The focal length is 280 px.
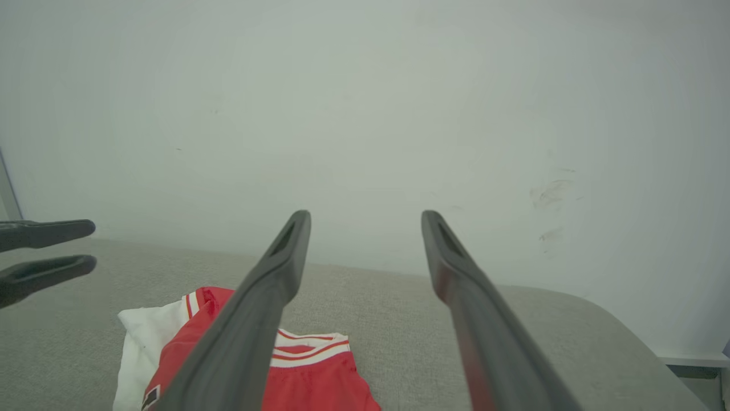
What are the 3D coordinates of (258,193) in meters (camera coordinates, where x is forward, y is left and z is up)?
(0.664, 0.249, 0.021)

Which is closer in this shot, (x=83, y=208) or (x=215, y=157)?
(x=215, y=157)

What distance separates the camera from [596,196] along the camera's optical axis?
0.57 metres

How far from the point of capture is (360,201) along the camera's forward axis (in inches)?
25.09

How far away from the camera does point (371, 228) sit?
0.65 m

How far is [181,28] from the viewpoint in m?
0.58

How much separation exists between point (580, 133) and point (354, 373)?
23.59 inches

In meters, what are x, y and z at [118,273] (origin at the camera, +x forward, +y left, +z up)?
(0.421, 0.382, -0.112)

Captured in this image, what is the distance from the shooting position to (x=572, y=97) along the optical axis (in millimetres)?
521

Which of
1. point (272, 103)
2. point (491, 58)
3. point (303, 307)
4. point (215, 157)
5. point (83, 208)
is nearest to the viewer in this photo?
point (303, 307)

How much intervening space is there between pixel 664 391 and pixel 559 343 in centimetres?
10.4

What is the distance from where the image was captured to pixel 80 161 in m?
0.71

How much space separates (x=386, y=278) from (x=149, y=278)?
36.6cm

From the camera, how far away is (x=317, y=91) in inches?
22.89

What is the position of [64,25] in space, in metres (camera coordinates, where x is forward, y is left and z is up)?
(0.610, 0.709, 0.419)

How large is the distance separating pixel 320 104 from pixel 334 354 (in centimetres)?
48.4

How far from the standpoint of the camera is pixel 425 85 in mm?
552

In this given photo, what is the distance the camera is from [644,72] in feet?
1.61

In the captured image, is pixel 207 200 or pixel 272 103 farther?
pixel 207 200

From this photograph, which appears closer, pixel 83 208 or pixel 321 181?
pixel 321 181

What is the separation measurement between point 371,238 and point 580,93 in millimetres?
514

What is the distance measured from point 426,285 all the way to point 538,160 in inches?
14.13

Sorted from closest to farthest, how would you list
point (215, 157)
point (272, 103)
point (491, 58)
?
point (491, 58) < point (272, 103) < point (215, 157)
